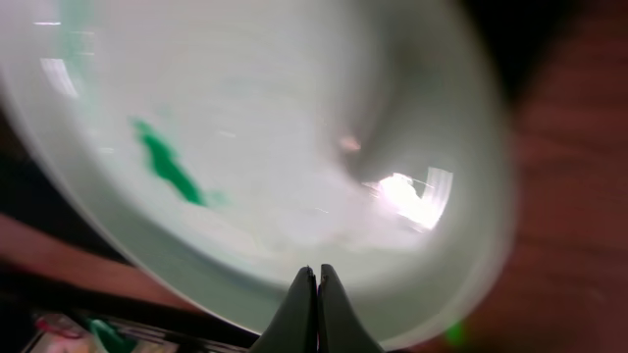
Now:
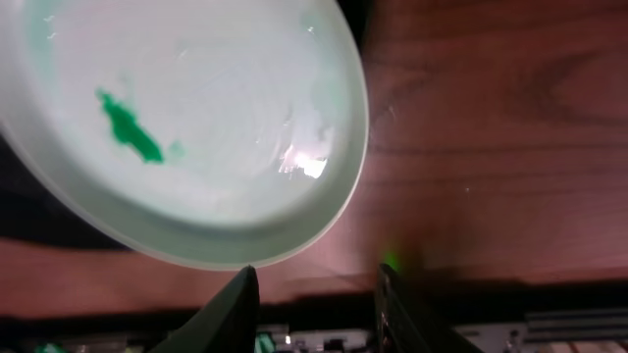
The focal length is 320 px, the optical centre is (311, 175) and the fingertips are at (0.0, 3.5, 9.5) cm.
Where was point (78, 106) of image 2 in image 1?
[113, 132]
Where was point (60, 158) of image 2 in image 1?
[93, 174]
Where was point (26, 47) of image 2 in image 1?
[64, 63]
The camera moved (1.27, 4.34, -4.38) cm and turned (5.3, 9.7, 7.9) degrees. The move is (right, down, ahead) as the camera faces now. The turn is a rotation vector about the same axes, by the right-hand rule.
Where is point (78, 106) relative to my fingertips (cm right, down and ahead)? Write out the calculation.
Match in image 1: (113, 132)
Lens distortion: small
With the camera's turn undone = (113, 132) rotated by (-5.3, -9.7, -7.9) degrees = (27, 193)
Parallax in y = 193 − 106 = 87 px
Pixels from centre = 193 − 175 = 18 px
Depth = (focal length × move down − pixels from centre × move ahead) / parallax = (320 × 4.34 − 18 × (-4.38)) / 87 = (1388.8 − (-78.84)) / 87 = 1467.64 / 87 = 16.9 cm
Right of the camera = (x − centre x) × depth / focal length = (78 − 311) × 16.9 / 320 = -12.3 cm
Down from the camera = (y − centre y) × depth / focal length = (106 − 175) × 16.9 / 320 = -3.6 cm
Offset = (right, down, depth) − fingertips = (-12.3, -3.6, 16.9) − (0.0, 3.5, 9.5) = (-12.3, -7.1, 7.4) cm
Between the fingers? no
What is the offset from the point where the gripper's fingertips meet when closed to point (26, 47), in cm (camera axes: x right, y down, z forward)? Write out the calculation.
Match in image 1: (64, 63)
Lens distortion: small
With the camera's turn undone = (64, 63) rotated by (-5.3, -9.7, -7.9) degrees = (-42, 123)
Parallax in y = 123 − 47 = 76 px
Pixels from centre = 123 − 175 = -52 px
Depth = (focal length × move down − pixels from centre × move ahead) / parallax = (320 × 4.34 − (-52) × (-4.38)) / 76 = (1388.8 − 227.76) / 76 = 1161.04 / 76 = 15.3 cm
Right of the camera ≈ -13.8 cm
Down from the camera ≈ -6.2 cm
Offset = (right, down, depth) − fingertips = (-13.8, -6.2, 15.3) − (0.0, 3.5, 9.5) = (-13.8, -9.7, 5.8) cm
Between the fingers? no
